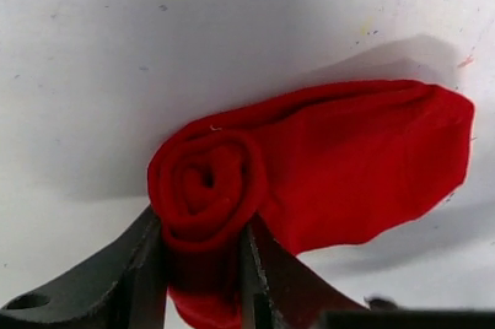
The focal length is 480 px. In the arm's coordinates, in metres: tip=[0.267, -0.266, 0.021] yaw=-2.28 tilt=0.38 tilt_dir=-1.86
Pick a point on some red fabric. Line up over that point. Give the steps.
Red fabric: pixel (338, 162)
Spot straight below the gripper: (206, 213)
Error right in the picture ≈ 0.049 m
Error up in the picture ≈ 0.003 m
Picture right, in the arm's axes = (cos(yaw), sin(yaw)) = (cos(-2.28), sin(-2.28)) = (-0.651, -0.759)
Picture up, in the arm's axes = (-sin(yaw), cos(yaw)) = (0.759, -0.651)
Move = error right · picture right + error up · picture up = 0.049 · (-0.651, -0.759) + 0.003 · (0.759, -0.651) = (-0.030, -0.039) m
New position = tip + move = (0.267, -0.266) + (-0.030, -0.039) = (0.237, -0.305) m
Length of the move = √((-0.030)² + (-0.039)²) = 0.049 m
Lined up before moving (within 0.02 m)? 0.049 ≥ 0.02, so no
